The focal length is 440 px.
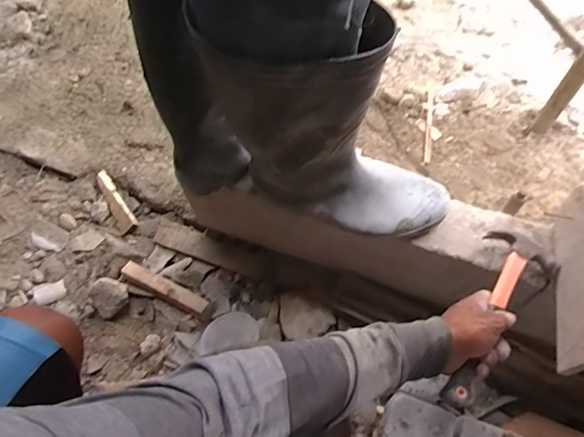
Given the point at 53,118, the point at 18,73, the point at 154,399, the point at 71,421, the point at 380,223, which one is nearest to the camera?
the point at 71,421

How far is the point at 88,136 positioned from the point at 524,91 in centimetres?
109.8

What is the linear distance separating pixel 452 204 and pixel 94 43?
1.135 meters

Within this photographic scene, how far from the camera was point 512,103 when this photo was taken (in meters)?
1.110

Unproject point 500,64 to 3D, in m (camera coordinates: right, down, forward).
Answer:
(0.559, -0.413, 1.196)

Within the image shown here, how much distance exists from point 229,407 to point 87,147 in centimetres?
84.5

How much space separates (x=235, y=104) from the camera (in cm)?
43.2

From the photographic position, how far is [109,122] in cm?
108.6

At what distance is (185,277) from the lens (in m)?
0.876

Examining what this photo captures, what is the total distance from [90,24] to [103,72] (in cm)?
22.9

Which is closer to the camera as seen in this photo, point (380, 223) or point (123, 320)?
point (380, 223)

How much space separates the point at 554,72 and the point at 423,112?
38.7 cm

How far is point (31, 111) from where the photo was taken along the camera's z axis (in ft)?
3.607

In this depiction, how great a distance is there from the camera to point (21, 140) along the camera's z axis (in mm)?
1044

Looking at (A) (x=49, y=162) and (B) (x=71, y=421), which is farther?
(A) (x=49, y=162)

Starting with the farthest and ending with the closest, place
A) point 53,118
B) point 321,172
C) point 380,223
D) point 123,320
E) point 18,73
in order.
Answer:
1. point 18,73
2. point 53,118
3. point 123,320
4. point 380,223
5. point 321,172

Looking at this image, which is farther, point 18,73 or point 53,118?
point 18,73

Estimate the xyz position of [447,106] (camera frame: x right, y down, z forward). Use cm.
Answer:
(39.0, -28.1, 111.5)

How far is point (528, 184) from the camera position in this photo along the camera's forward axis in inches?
39.43

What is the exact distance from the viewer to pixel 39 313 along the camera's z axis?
1.461 ft

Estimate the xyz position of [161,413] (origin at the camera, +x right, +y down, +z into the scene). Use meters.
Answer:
(-0.097, 0.146, 0.324)

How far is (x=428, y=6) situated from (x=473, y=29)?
0.155 metres

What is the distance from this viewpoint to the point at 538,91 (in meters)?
1.149
